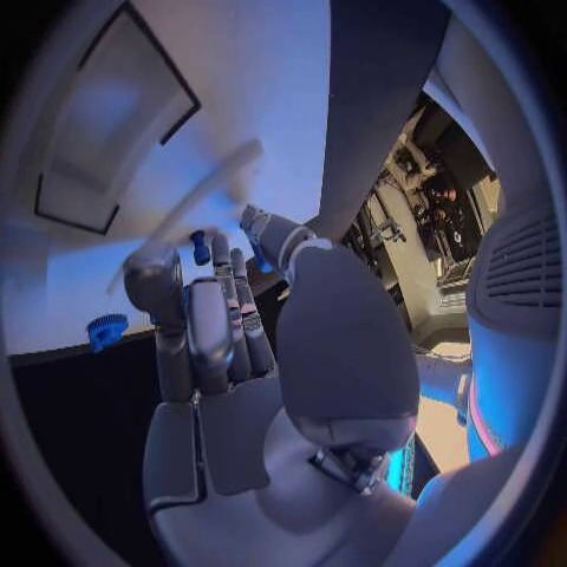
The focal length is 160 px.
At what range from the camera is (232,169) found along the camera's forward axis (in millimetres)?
88

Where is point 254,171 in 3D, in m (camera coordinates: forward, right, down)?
(0.101, -0.018, -0.062)

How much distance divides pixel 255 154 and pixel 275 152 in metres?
0.016

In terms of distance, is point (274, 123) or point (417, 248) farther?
point (417, 248)

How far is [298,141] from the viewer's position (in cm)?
9.6

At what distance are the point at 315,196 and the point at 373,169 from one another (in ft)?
0.343

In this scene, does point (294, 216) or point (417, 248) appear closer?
point (294, 216)

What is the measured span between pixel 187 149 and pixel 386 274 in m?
1.617

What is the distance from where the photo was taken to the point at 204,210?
0.336 feet

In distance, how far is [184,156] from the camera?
0.064 m

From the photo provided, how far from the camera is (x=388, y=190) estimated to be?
2.243 m

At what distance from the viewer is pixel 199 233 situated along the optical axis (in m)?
0.114

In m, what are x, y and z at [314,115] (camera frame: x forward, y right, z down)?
(0.081, 0.022, -0.087)

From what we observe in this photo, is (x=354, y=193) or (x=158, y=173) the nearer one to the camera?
(x=158, y=173)

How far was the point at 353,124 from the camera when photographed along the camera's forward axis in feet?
0.333

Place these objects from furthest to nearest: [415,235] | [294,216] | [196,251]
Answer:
[415,235]
[294,216]
[196,251]

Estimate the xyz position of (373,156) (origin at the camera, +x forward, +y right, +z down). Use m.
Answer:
(0.159, 0.119, -0.127)

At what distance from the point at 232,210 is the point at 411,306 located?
3.241 meters

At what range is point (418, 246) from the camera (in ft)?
6.976

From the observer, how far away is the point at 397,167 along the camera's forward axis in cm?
175.5

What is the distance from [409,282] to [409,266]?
233mm

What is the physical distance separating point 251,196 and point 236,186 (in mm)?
20

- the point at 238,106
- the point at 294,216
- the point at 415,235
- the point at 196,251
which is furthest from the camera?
the point at 415,235
